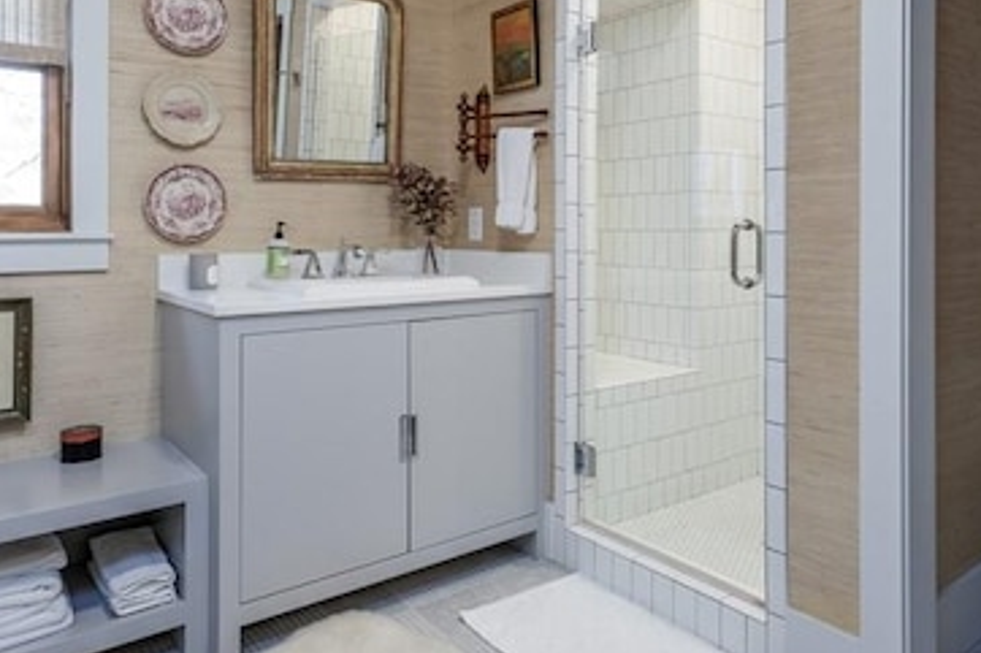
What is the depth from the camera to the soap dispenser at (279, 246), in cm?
257.4
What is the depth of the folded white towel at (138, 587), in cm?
199.4
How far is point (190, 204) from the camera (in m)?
2.52
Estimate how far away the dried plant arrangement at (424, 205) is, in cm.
297.7
